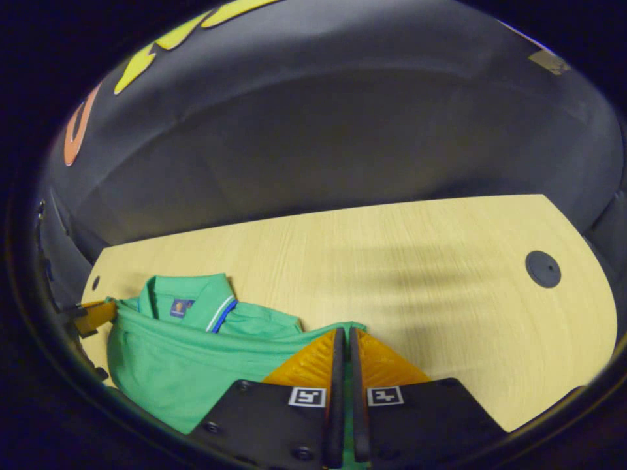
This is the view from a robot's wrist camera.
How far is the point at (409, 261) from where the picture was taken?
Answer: About 18.2 centimetres
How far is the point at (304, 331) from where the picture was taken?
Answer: About 15.7 centimetres
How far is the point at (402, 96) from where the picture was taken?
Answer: About 15.2 centimetres
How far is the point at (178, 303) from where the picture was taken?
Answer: About 20.4 centimetres
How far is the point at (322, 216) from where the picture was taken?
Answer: About 26.6 centimetres
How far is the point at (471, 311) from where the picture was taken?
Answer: About 12.4 centimetres
